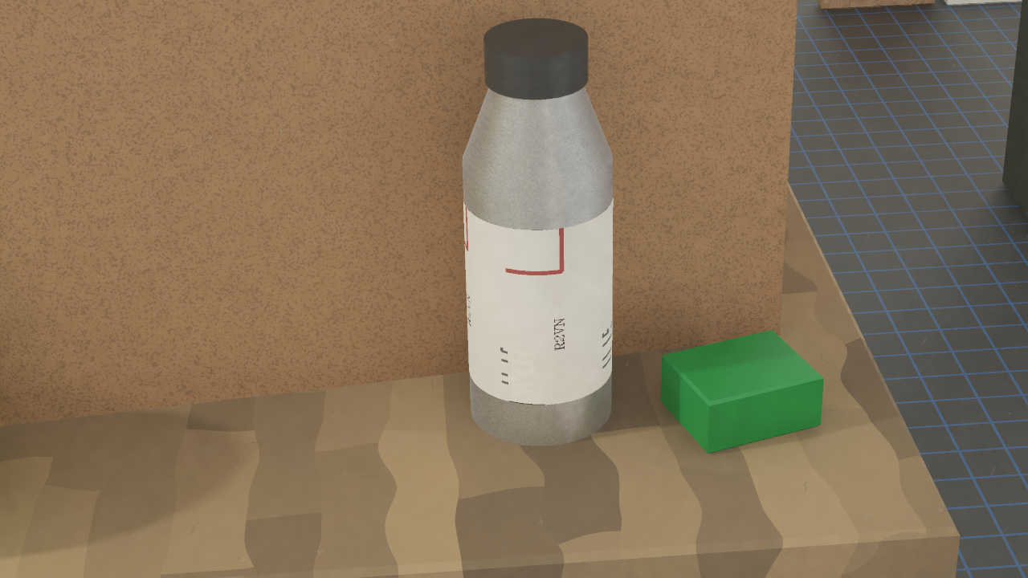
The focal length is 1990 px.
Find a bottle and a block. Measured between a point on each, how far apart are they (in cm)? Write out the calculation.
Bottle: pixel (538, 240), depth ≈ 57.8 cm
Block: pixel (741, 391), depth ≈ 60.3 cm
Offset in the image plane ≈ 7.6 cm
Depth offset = 60.3 − 57.8 = 2.5 cm
Distance = √(offset in the image plane² + depth offset²) = √(7.6² + 2.5²) = 8.0 cm
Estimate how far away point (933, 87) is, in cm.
321.8
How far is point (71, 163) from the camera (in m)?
0.591
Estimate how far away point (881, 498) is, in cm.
58.4
